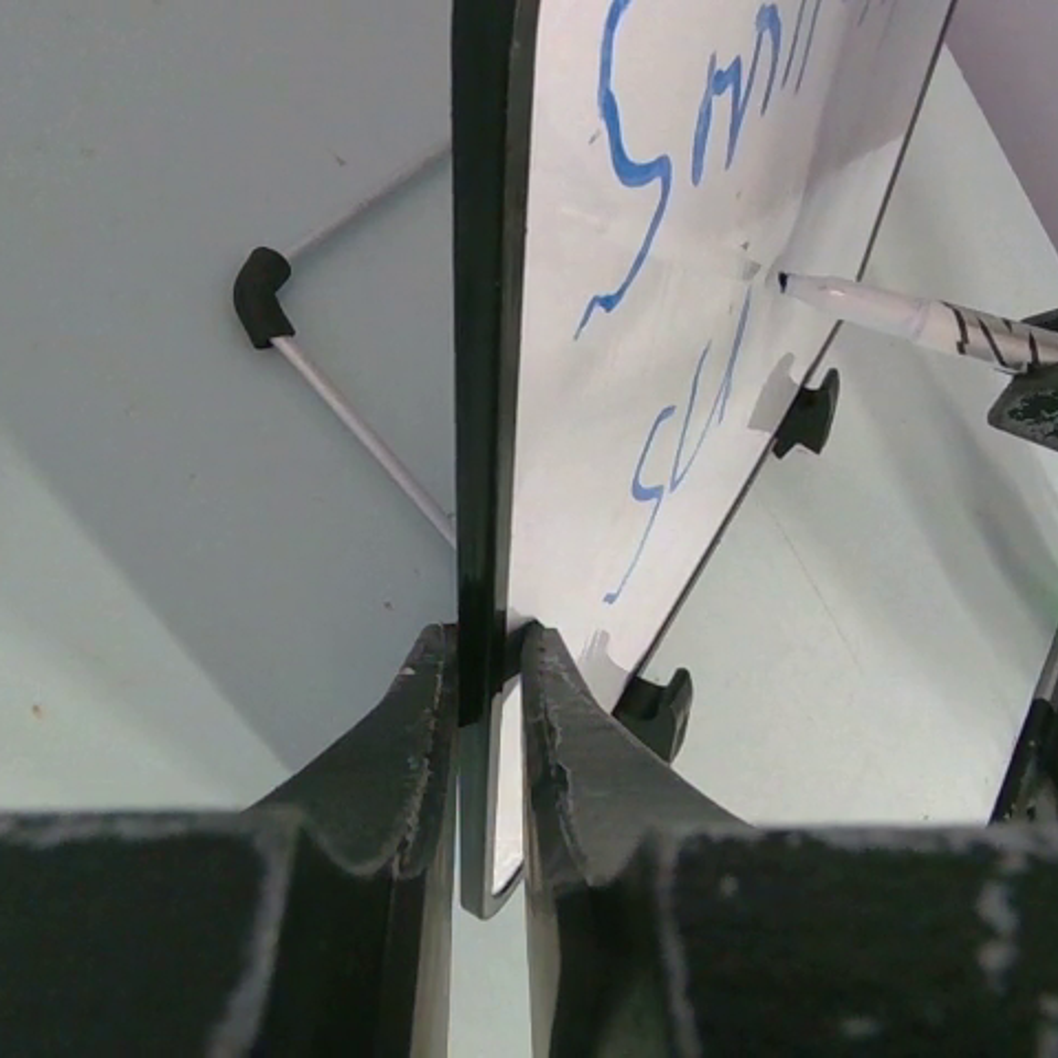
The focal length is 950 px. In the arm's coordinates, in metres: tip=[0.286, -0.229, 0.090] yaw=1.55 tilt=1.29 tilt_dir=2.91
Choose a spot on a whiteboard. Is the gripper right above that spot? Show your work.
Whiteboard: pixel (724, 111)
Where the gripper would land: (269, 723)
Offset right in the picture ≈ 0.006 m
Offset up in the picture ≈ 0.072 m
Picture right, in the arm's axes = (cos(yaw), sin(yaw)) = (cos(1.55), sin(1.55)) = (0.021, 1.000)
Picture up, in the arm's axes = (-sin(yaw), cos(yaw)) = (-1.000, 0.021)
Move = offset right · picture right + offset up · picture up = 0.006 · (0.021, 1.000) + 0.072 · (-1.000, 0.021) = (-0.072, 0.008) m
New position = tip + move = (0.286, -0.229) + (-0.072, 0.008) = (0.214, -0.221) m
Distance to move = √((-0.072)² + 0.008²) = 0.072 m
Lined up (within 0.02 m)? 0.072 ≥ 0.02, so no
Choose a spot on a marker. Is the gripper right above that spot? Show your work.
Marker: pixel (937, 325)
Where the gripper would land: (269, 723)
Offset right in the picture ≈ 0.094 m
Offset up in the picture ≈ 0.078 m
Picture right, in the arm's axes = (cos(yaw), sin(yaw)) = (cos(1.55), sin(1.55)) = (0.021, 1.000)
Picture up, in the arm's axes = (-sin(yaw), cos(yaw)) = (-1.000, 0.021)
Move = offset right · picture right + offset up · picture up = 0.094 · (0.021, 1.000) + 0.078 · (-1.000, 0.021) = (-0.076, 0.096) m
New position = tip + move = (0.286, -0.229) + (-0.076, 0.096) = (0.210, -0.133) m
Distance to move = √((-0.076)² + 0.096²) = 0.122 m
Lined up (within 0.02 m)? 0.122 ≥ 0.02, so no
